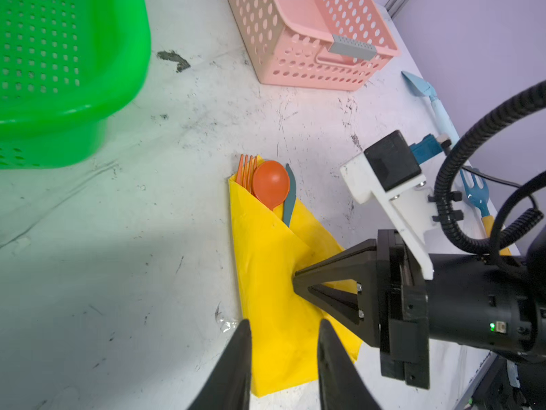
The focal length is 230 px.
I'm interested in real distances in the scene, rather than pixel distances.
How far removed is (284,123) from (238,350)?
257 mm

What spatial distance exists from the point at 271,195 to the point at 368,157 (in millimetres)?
104

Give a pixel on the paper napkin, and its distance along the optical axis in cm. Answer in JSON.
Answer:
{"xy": [270, 255], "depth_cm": 21.1}

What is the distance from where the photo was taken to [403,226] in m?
0.146

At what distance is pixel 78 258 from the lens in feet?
0.545

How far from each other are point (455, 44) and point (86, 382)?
0.813m

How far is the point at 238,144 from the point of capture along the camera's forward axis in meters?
0.250

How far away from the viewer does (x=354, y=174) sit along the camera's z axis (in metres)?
0.157

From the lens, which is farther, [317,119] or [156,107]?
[317,119]

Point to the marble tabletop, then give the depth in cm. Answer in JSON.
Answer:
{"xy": [108, 284], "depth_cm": 16.7}

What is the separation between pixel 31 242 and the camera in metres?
0.160

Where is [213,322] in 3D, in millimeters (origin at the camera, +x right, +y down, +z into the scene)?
(-45, 85, 184)

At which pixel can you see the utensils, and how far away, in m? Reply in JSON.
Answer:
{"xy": [271, 188], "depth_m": 0.228}

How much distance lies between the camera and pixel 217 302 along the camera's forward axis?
19.0 cm

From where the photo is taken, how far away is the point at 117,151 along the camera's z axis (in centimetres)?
20.0

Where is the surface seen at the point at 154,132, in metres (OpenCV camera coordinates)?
(-0.108, -0.062, 0.218)

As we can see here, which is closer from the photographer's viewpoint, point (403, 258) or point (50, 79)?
point (403, 258)

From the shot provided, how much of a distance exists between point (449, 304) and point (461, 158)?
0.086 m

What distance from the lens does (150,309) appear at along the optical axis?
17.2 cm

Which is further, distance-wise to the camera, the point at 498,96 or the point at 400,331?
the point at 498,96
